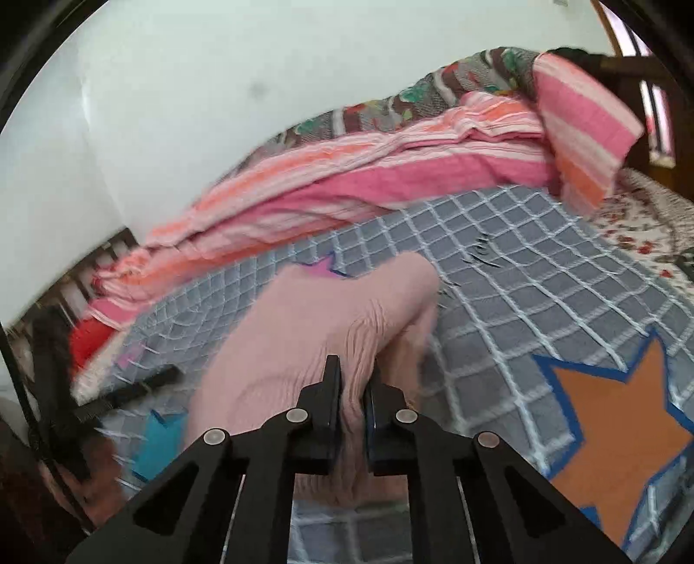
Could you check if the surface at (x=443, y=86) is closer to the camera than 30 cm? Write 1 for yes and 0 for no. 0
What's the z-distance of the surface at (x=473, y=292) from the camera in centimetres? 24.9 cm
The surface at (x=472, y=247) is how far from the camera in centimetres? 32.3 cm
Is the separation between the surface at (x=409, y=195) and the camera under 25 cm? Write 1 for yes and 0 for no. 0
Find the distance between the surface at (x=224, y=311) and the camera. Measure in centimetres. 45.7 cm
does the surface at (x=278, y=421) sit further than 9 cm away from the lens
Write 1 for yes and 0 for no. 0
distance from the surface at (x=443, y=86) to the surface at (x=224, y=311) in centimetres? 65.2 cm
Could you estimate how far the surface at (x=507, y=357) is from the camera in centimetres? 16.6 cm
